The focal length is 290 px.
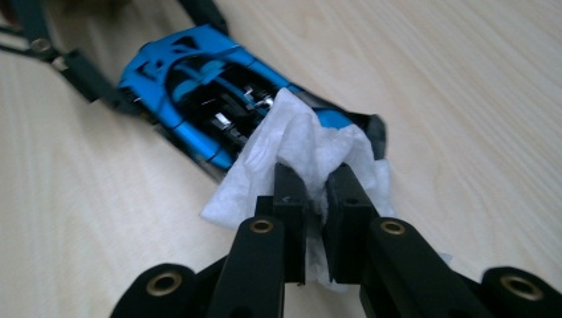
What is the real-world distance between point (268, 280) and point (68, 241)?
0.131 m

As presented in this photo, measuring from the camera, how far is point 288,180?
7.7 centimetres

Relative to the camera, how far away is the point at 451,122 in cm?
17.5

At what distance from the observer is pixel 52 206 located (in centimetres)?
14.3

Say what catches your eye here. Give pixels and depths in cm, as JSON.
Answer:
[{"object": "car", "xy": [199, 100], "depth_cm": 14.3}, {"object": "crumpled white wipe", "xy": [298, 150], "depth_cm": 8.0}]

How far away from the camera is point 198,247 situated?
13.8 centimetres

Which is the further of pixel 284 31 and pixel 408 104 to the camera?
pixel 284 31

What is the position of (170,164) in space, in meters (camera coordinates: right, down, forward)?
(-0.059, 0.003, 0.155)

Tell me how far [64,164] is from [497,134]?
9.75 inches

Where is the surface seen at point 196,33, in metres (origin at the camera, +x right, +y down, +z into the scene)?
(-0.049, -0.073, 0.167)

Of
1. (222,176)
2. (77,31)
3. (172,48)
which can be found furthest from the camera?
(77,31)

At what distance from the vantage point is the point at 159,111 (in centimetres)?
14.2

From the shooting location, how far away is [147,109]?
0.143m

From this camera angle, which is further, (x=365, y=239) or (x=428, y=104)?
(x=428, y=104)

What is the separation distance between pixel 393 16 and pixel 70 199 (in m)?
0.239

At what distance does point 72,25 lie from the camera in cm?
19.7

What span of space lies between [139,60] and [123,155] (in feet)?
0.179

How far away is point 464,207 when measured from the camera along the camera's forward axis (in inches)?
5.97
